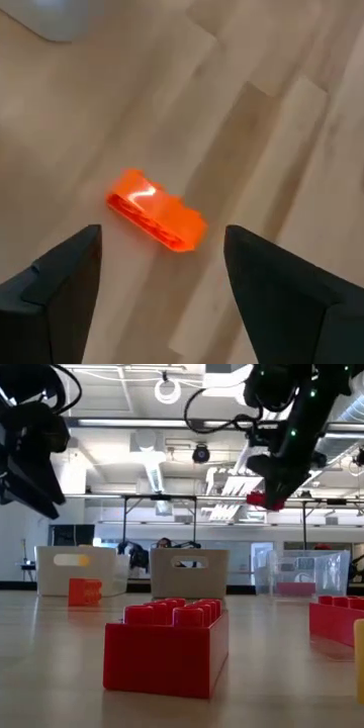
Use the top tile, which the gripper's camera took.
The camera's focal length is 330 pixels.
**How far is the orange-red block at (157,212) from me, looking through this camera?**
0.207 m

